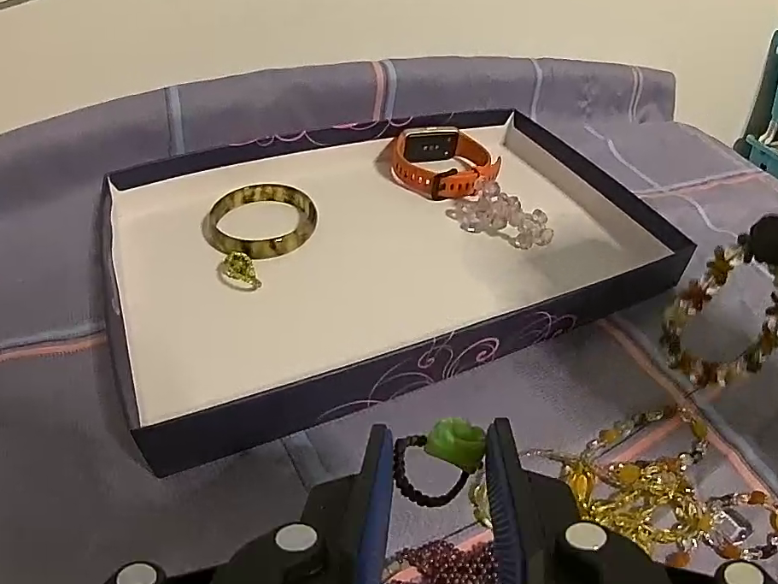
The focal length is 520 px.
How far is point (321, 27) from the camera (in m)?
0.36
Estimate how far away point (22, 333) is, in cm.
20.0
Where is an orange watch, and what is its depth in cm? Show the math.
Location: (422, 144)
Edges: (391, 163), (500, 163)
Apparent span = 500 - 391 = 109 px
True span: about 7.3 cm
Depth = focal length * true span / apparent span = 520 * 7.3 / 109 = 34.8 cm
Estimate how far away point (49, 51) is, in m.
0.26
